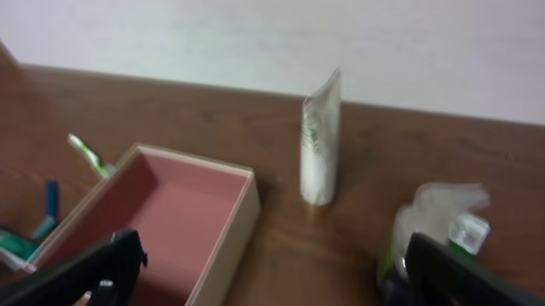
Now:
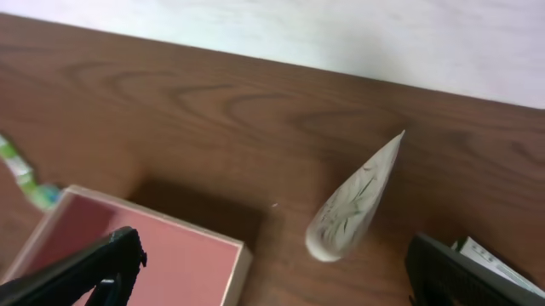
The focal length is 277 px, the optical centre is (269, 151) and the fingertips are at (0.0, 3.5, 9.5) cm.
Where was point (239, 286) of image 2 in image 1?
[250, 228]
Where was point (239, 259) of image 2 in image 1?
[247, 190]
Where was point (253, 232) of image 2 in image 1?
[262, 196]
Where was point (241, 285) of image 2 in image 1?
[251, 227]
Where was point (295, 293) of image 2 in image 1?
[293, 234]
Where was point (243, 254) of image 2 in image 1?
[253, 189]
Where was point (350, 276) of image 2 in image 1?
[337, 223]
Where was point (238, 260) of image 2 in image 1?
[246, 189]
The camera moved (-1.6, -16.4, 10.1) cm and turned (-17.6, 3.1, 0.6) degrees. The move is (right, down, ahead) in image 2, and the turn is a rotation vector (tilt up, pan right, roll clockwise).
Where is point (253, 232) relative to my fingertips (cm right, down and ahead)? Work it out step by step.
Match in image 1: (262, 196)
Lens distortion: small
Corrected for the turn = (262, 196) rotated by (17.6, -3.1, -0.6) degrees = (247, 110)
Parallax in y = 110 - 232 = -122 px
Pixels from centre = 110 - 151 = -41 px
Depth = (focal length * move down - pixels from centre * move ahead) / parallax = (277 * (-16.4) - (-41) * 10.1) / (-122) = (-4542.8 - (-414.1)) / (-122) = -4128.7 / (-122) = 33.8 cm
Right of the camera = (x - centre x) * depth / focal length = (253 - 269) * 33.8 / 277 = -2.0 cm
Down from the camera = (y - centre y) * depth / focal length = (232 - 151) * 33.8 / 277 = 9.9 cm
From the fingertips = (right, down, depth) - fingertips = (-2.0, 9.9, 33.8) - (0.0, 3.5, 9.5) = (-2.0, 6.4, 24.3) cm
Between the fingers? no
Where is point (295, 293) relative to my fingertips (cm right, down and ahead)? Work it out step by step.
Match in image 1: (293, 234)
Lens distortion: small
Corrected for the turn = (293, 234) rotated by (17.6, -3.1, -0.6) degrees = (278, 146)
Parallax in y = 146 - 293 = -147 px
Pixels from centre = 146 - 151 = -5 px
Depth = (focal length * move down - pixels from centre * move ahead) / parallax = (277 * (-16.4) - (-5) * 10.1) / (-147) = (-4542.8 - (-50.5)) / (-147) = -4492.3 / (-147) = 30.6 cm
Right of the camera ≈ 2.8 cm
Down from the camera ≈ 15.9 cm
From the fingertips = (right, down, depth) - fingertips = (2.8, 15.9, 30.6) - (0.0, 3.5, 9.5) = (2.8, 12.4, 21.1) cm
Between the fingers? no
